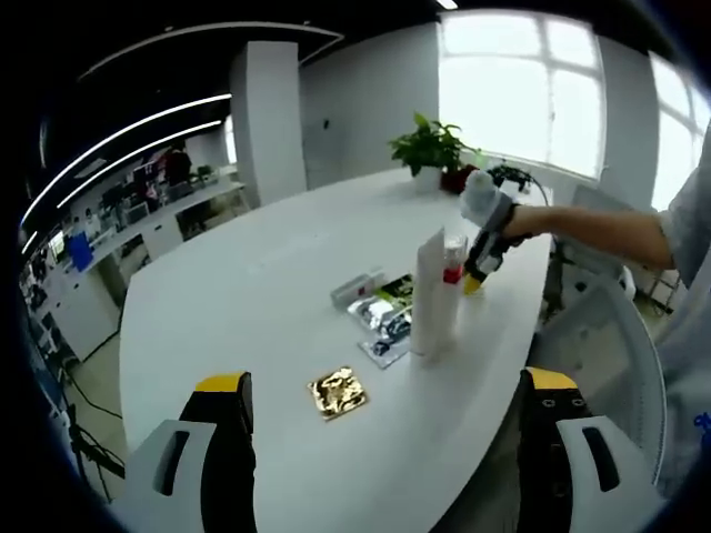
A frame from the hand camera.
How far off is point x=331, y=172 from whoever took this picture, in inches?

119.1 in

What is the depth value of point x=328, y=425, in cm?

23.4 cm

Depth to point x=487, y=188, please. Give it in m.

0.279 m

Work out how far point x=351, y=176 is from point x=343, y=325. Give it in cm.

287.5 cm

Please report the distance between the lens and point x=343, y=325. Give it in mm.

375 mm

